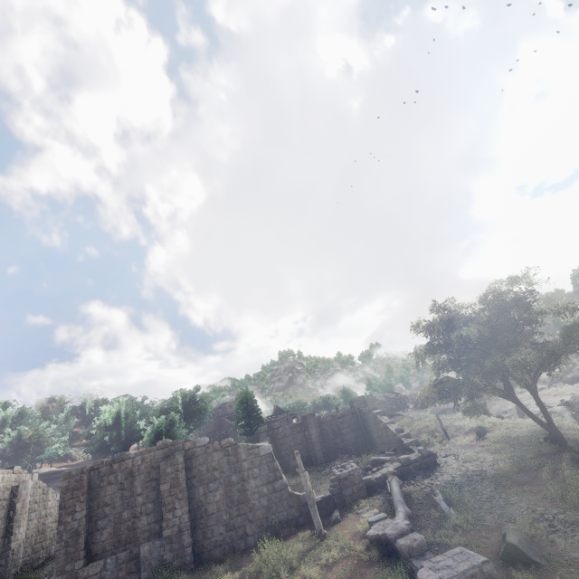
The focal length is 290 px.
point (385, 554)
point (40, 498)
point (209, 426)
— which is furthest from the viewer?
point (209, 426)

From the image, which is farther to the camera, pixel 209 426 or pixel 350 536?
pixel 209 426

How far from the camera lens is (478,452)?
1803 cm

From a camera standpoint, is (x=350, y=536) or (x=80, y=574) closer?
(x=350, y=536)

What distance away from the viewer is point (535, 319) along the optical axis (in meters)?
15.7

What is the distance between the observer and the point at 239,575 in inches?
496

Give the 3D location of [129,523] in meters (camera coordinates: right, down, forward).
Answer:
(-8.25, 12.08, 14.95)

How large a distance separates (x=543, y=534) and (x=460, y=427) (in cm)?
1634

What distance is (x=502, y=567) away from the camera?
8.62 m

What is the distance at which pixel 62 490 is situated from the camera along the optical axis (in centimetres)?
1523

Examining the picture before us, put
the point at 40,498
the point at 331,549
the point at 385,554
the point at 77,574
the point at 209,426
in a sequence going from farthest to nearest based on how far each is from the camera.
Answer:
the point at 209,426 > the point at 40,498 > the point at 77,574 > the point at 331,549 > the point at 385,554

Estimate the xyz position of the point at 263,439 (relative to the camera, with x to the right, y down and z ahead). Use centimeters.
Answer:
(-218, 1264, 2444)

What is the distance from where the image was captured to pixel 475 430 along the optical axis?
23.1 meters

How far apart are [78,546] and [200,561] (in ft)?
19.7

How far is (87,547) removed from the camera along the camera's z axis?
1441 centimetres

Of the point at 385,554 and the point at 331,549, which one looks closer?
the point at 385,554

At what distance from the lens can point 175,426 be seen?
138 feet

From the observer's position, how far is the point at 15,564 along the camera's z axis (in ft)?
57.0

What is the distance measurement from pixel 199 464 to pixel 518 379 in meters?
18.5

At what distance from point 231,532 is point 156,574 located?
3570 mm

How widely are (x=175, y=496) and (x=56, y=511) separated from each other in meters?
15.3

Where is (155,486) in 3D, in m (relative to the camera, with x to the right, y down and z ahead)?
(-7.32, 10.73, 15.78)

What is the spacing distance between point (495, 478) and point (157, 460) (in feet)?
57.3
